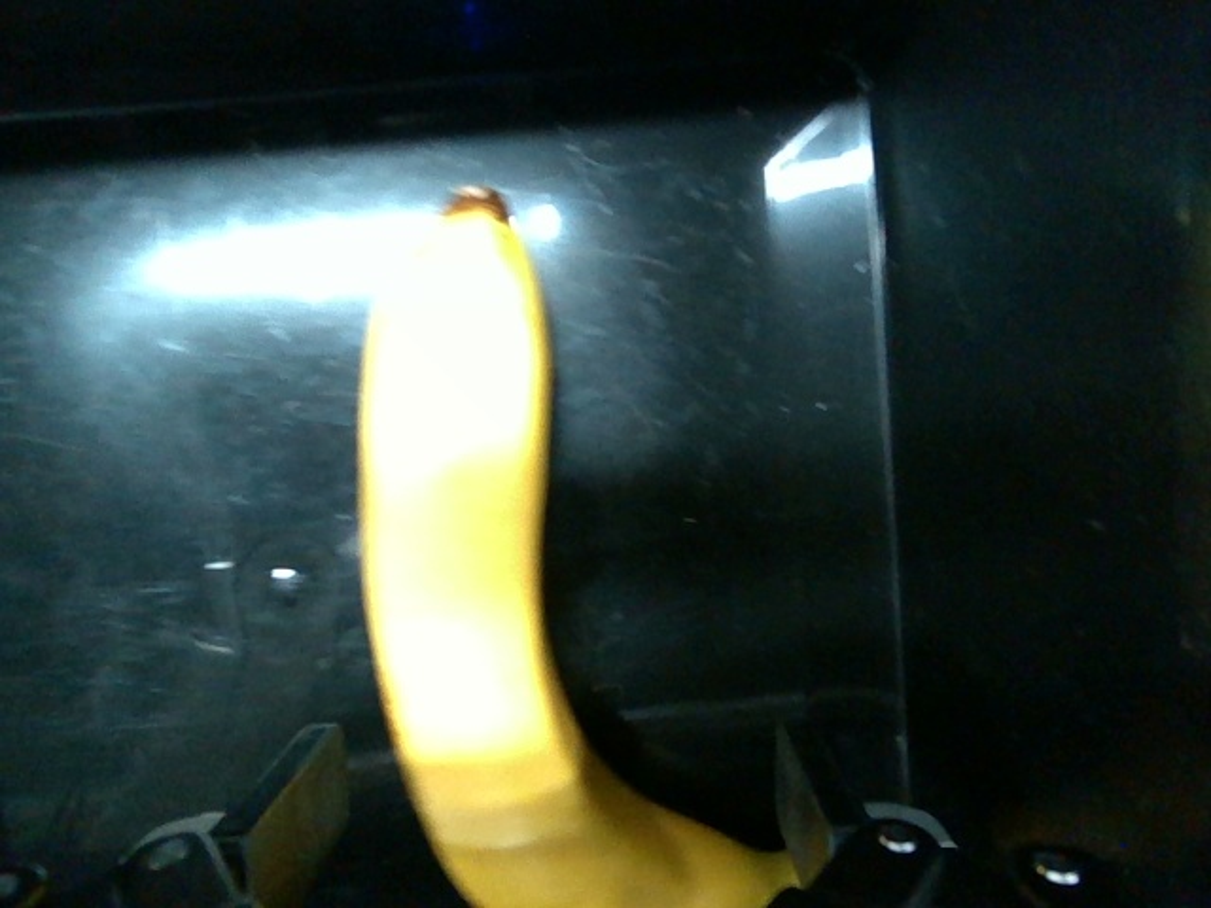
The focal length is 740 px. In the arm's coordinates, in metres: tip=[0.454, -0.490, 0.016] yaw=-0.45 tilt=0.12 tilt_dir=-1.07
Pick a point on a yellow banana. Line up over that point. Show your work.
Yellow banana: at (532, 827)
Going straight down, the gripper lands at: (565, 739)
Gap right in the image ≈ -0.008 m
Gap up in the image ≈ -0.009 m
Image right, in the arm's axes = (cos(yaw), sin(yaw)) = (cos(-0.45), sin(-0.45)) = (0.900, -0.435)
Image up, in the arm's axes = (-sin(yaw), cos(yaw)) = (0.435, 0.900)
Move = gap right · image right + gap up · image up = -0.008 · (0.900, -0.435) + (-0.009) · (0.435, 0.900) = (-0.011, -0.005) m
Goal = tip + move = (0.454, -0.490) + (-0.011, -0.005) = (0.443, -0.495) m
Distance to move = √((-0.011)² + (-0.005)²) = 0.012 m
Already lined up (within 0.02 m)? 0.012 < 0.02, so yes
